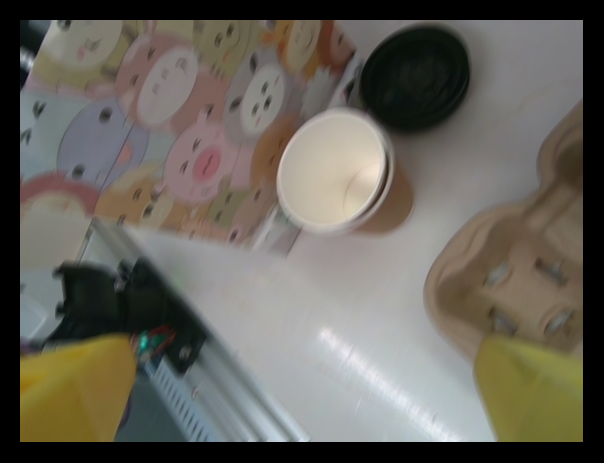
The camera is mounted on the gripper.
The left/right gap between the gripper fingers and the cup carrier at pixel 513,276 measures 152 millimetres right.
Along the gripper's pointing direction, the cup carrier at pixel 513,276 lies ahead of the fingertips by 140 millimetres.
